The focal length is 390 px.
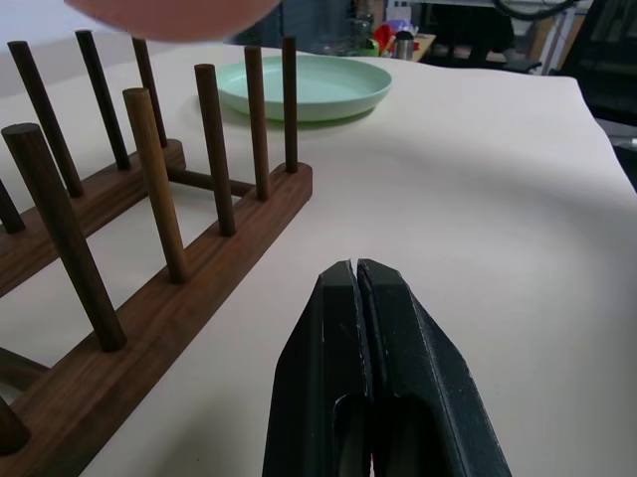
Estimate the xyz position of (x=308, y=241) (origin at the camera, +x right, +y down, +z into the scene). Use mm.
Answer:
(-6, 1, 218)

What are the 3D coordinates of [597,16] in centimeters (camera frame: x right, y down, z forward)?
(74.5, -59.7, 104.0)

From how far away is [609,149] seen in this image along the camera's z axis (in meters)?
0.345

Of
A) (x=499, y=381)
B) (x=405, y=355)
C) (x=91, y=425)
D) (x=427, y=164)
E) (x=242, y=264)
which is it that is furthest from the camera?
(x=427, y=164)

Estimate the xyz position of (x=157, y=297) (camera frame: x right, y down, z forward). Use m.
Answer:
(-0.063, 0.023, 0.155)

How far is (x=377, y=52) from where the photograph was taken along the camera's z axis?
1.199 meters

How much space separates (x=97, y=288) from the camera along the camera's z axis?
0.121m

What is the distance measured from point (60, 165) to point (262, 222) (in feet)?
0.381

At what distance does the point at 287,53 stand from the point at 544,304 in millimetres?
180

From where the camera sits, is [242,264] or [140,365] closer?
[140,365]

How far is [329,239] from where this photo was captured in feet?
0.724

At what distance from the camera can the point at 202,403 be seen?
0.138 metres

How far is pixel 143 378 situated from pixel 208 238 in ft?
0.235

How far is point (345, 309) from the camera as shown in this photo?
74 mm

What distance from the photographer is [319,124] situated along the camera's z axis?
1.186ft

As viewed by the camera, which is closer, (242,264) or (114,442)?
(114,442)

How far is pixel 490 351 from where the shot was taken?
0.161 meters

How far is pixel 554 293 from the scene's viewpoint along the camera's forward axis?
0.625ft

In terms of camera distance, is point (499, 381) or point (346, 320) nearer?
point (346, 320)

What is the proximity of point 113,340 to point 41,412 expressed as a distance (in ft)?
0.090

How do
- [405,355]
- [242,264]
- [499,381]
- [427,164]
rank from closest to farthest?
1. [405,355]
2. [499,381]
3. [242,264]
4. [427,164]

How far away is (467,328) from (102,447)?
14.4 centimetres

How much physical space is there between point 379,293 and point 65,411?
10.3 cm
